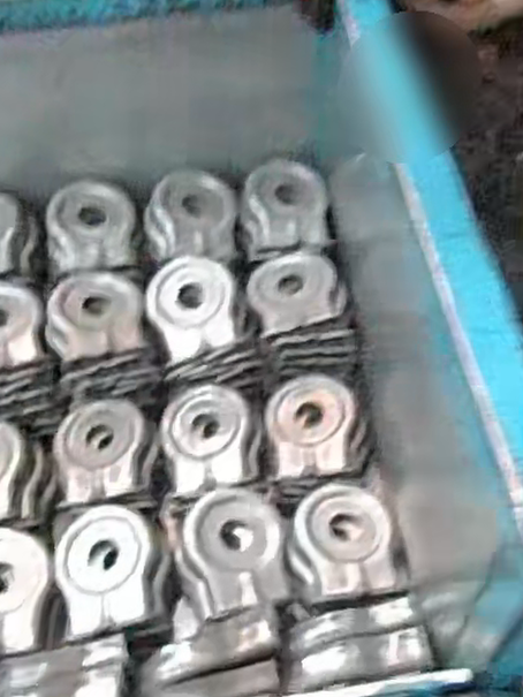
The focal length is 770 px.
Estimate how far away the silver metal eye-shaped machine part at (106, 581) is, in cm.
72.8
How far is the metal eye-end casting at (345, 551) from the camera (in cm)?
74.2
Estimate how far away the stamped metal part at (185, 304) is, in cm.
82.2
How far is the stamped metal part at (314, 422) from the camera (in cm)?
81.2
